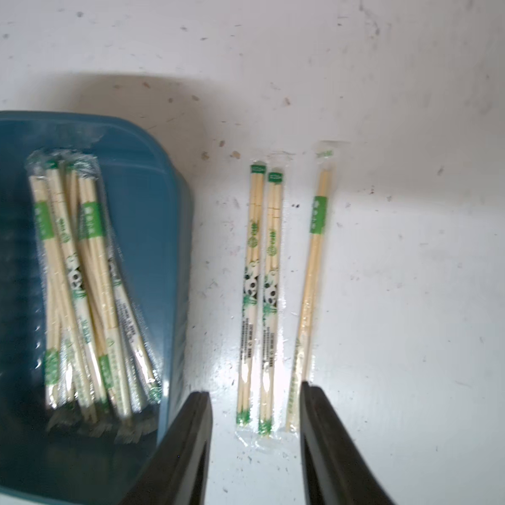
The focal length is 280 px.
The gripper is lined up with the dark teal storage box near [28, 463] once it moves 181 mm left and 163 mm down.
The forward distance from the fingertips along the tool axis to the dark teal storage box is 69 mm.
